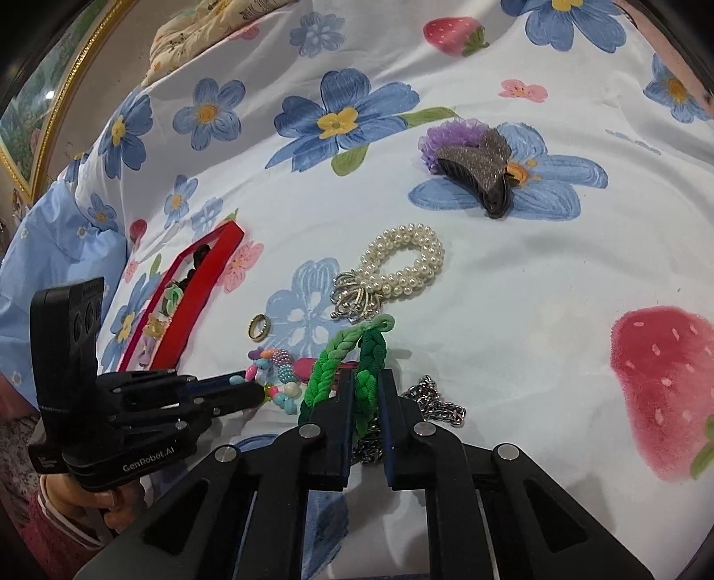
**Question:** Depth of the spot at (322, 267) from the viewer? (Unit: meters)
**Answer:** about 0.23 m

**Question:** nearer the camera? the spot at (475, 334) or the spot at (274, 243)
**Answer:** the spot at (475, 334)

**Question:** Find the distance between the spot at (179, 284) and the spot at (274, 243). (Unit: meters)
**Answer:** about 0.19 m

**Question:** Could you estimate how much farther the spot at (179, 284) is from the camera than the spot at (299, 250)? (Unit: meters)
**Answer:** about 0.09 m

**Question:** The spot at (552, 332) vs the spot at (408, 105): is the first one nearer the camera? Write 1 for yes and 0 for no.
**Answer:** 1

